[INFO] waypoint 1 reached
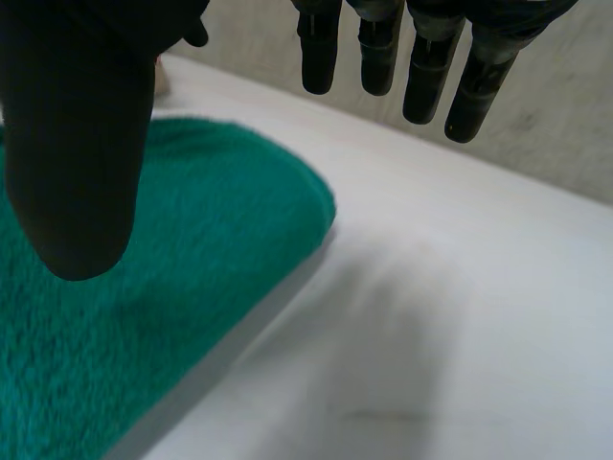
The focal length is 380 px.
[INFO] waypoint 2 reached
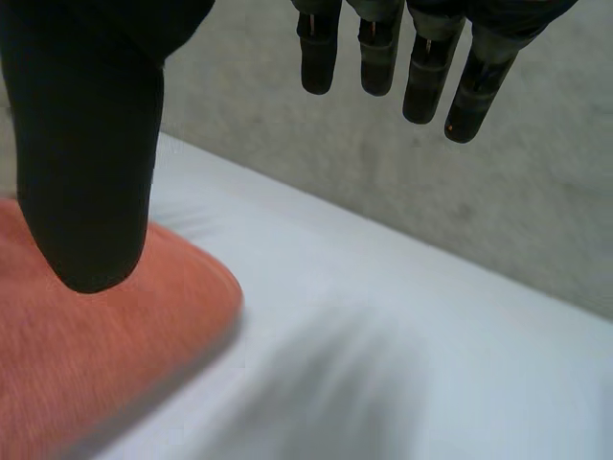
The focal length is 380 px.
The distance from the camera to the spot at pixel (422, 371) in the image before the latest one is 0.19 meters.
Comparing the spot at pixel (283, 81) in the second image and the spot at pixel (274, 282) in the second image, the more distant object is the spot at pixel (283, 81) in the second image.
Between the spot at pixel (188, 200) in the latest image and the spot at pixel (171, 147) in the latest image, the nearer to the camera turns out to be the spot at pixel (188, 200) in the latest image.
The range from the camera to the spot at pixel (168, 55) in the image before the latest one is 0.87 meters.
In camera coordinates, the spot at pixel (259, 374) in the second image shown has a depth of 0.25 meters.
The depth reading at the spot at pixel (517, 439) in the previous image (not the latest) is 0.17 meters.
